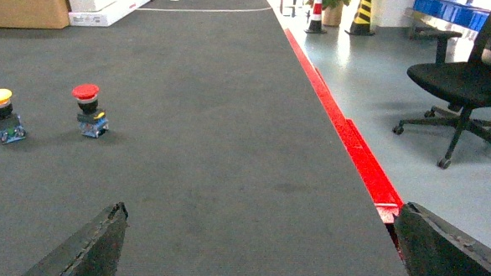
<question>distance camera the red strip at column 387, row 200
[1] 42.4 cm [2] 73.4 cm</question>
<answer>[1] 42.4 cm</answer>
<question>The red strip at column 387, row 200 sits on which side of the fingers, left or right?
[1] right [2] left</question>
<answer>[1] right</answer>
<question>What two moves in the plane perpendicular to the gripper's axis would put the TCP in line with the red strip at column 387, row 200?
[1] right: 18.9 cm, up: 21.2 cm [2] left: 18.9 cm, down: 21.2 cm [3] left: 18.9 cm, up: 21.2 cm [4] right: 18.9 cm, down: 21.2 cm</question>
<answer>[4] right: 18.9 cm, down: 21.2 cm</answer>
